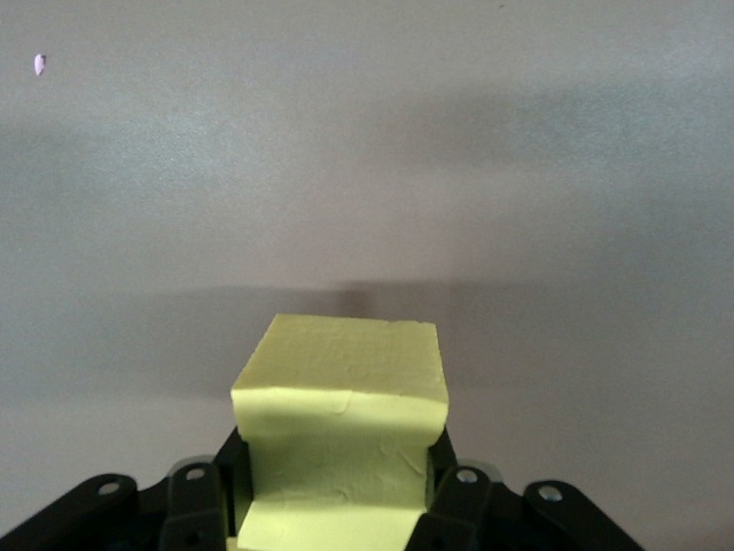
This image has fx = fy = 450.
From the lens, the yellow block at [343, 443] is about 12.9 cm away.
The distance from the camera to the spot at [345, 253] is 22.6 cm.
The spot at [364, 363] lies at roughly 14.3 cm from the camera.
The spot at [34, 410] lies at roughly 25.8 cm from the camera.
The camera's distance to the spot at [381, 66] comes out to 20.0 cm.
